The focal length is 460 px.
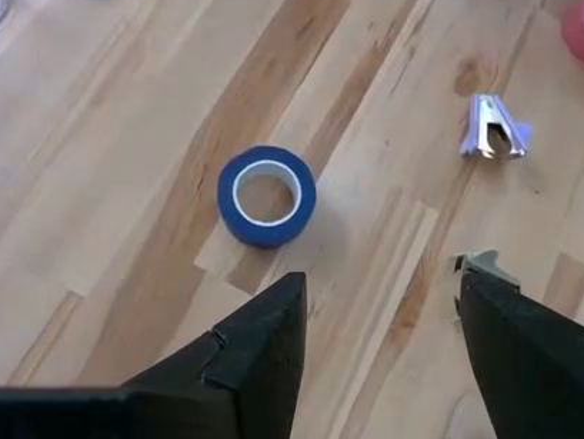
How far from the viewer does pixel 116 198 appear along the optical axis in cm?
30.6

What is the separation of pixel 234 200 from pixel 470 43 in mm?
231

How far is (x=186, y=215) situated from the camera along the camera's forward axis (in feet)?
1.008

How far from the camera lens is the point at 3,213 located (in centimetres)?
29.9

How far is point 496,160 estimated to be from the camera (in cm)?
33.5

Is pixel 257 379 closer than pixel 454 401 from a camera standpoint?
Yes

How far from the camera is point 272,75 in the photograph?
336 mm

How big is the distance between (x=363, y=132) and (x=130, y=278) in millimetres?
183

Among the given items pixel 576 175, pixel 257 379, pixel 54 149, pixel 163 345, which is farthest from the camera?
pixel 576 175

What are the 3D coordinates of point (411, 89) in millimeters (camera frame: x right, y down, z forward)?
(91, -98, 342)

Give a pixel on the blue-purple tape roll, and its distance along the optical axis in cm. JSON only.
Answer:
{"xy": [264, 196], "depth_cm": 31.4}

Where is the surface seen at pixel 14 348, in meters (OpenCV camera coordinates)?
(-0.158, 0.074, 0.282)

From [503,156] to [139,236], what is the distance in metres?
0.261

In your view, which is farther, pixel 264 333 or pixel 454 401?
pixel 454 401

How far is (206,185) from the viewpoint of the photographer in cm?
31.3

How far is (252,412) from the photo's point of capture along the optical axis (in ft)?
0.208

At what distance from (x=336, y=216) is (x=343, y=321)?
0.070m

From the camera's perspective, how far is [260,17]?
13.60 inches
